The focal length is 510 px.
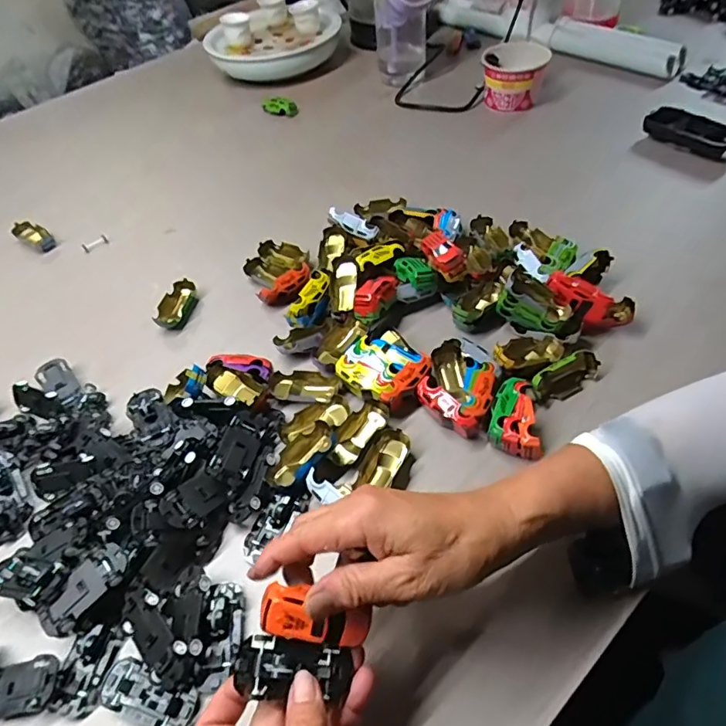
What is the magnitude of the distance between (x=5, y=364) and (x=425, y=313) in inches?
17.67

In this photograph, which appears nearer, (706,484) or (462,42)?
(706,484)

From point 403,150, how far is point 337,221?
0.42 m

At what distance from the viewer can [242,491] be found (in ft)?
1.34

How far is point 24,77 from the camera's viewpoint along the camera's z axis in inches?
69.38

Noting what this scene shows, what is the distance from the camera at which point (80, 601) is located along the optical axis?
34.7 cm

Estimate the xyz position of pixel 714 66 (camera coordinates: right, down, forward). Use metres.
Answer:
(0.476, -0.401, 0.691)

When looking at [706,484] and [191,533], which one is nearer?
[706,484]

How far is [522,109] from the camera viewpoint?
0.75 meters

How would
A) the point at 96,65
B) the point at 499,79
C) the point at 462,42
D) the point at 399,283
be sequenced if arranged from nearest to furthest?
the point at 399,283 → the point at 499,79 → the point at 462,42 → the point at 96,65

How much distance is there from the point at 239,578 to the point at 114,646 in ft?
0.30

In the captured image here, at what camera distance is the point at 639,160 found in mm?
644

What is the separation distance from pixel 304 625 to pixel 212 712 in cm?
6.4

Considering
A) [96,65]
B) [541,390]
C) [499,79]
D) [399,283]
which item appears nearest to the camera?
[541,390]

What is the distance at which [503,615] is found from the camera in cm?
34.3

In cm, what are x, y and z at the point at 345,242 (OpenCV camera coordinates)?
(-2.1, -14.5, 61.2)

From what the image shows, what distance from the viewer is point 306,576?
322 mm

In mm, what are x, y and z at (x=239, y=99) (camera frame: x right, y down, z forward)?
(-212, -453, 875)

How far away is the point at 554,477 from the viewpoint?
1.006ft

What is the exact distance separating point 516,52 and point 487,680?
783 mm

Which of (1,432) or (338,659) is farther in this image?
(1,432)

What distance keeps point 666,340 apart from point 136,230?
638 mm

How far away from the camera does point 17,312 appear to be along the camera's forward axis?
0.60 metres
